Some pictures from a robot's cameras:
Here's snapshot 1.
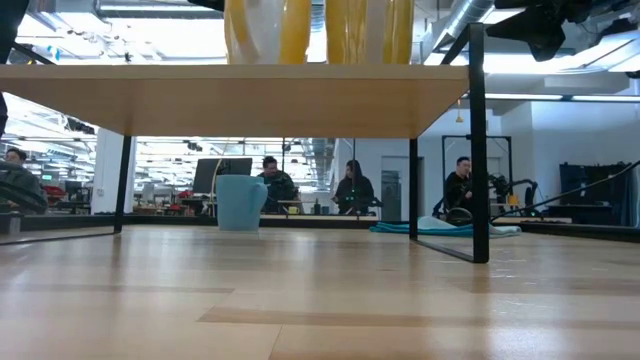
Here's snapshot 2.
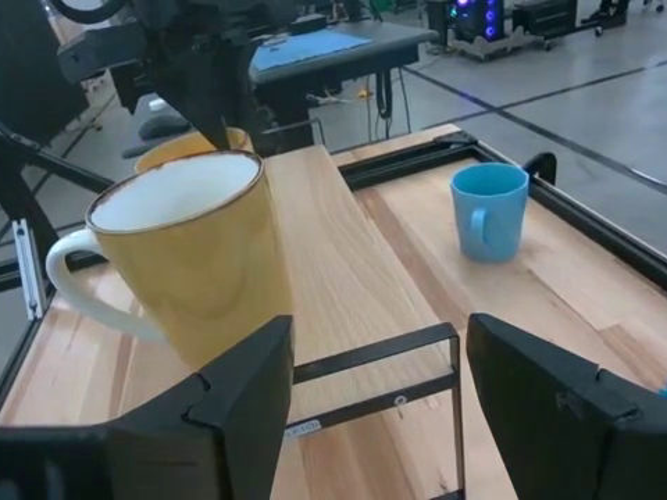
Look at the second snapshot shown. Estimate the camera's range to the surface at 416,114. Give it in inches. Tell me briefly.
Depth: 137.9 inches.

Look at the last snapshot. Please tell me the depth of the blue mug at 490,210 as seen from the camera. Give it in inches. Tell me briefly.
Maybe 19.8 inches.

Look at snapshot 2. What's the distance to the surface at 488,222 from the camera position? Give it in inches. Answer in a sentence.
Its depth is about 20.2 inches.

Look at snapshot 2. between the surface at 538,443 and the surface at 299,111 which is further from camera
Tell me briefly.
The surface at 299,111, by depth.

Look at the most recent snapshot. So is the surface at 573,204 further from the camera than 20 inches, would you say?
yes

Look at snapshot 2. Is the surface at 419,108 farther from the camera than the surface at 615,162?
yes

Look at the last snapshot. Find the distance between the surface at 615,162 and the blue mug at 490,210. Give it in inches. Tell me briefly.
Best guess: 92.2 inches.

